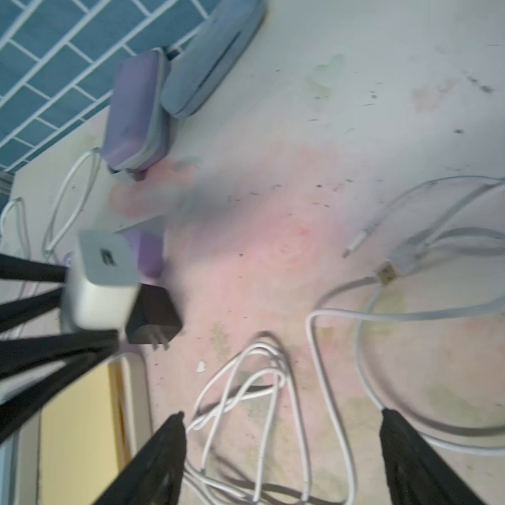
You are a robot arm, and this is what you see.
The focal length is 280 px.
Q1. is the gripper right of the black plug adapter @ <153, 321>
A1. Yep.

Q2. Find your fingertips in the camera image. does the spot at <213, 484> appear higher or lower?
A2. In the camera image, the spot at <213, 484> appears lower than the fingertips.

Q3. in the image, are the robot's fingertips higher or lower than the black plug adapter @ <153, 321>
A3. In the image, the robot's fingertips appear lower than the black plug adapter @ <153, 321>.

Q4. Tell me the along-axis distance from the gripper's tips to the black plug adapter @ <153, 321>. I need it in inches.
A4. Looking down the gripper's axis, the fingertips are behind the black plug adapter @ <153, 321> by 5.9in.

